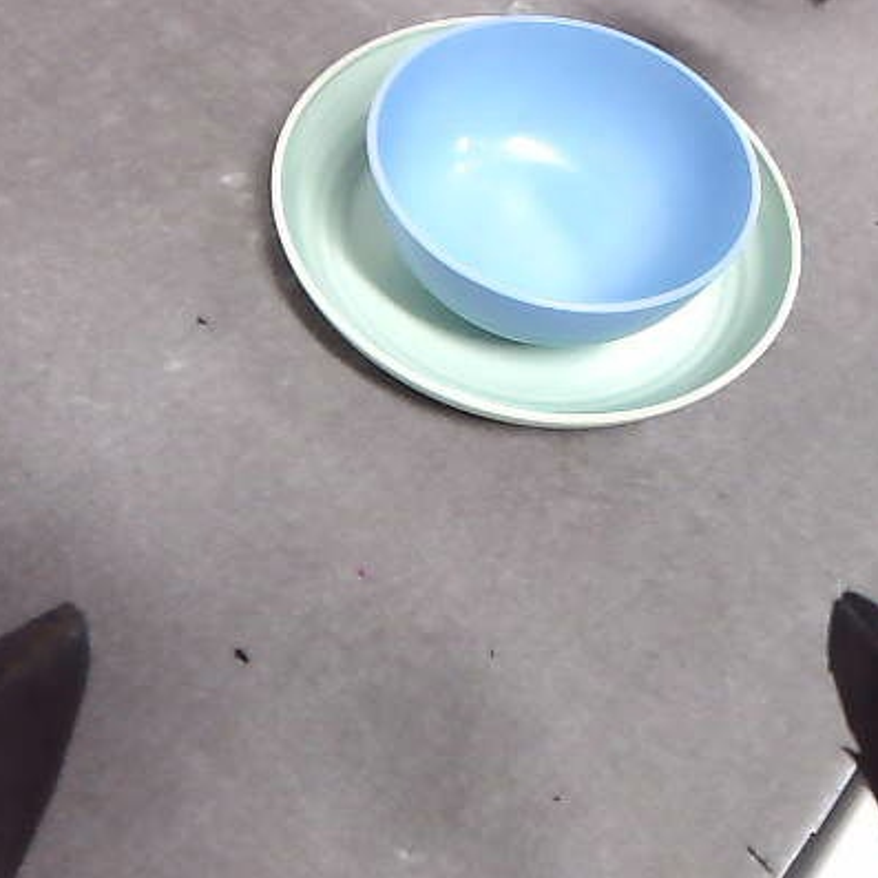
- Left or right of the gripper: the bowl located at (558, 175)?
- Right
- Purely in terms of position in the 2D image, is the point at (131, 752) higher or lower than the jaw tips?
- Lower
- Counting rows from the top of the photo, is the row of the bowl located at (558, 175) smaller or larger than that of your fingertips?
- Smaller
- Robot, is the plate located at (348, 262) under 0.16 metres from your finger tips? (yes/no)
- No
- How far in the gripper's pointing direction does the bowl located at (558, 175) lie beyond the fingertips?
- 30.2 centimetres
